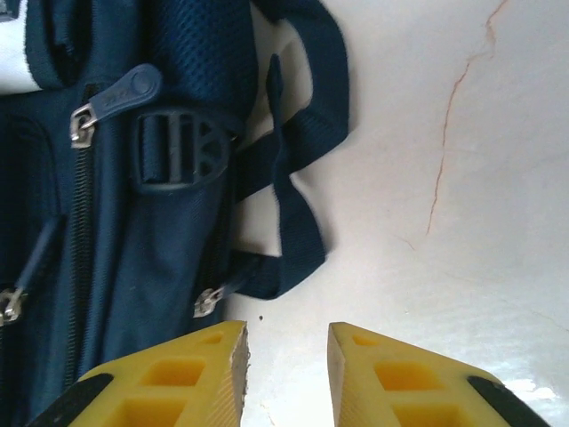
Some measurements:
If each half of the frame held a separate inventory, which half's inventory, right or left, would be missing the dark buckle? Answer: right
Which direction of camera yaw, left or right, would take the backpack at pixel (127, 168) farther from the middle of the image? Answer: right
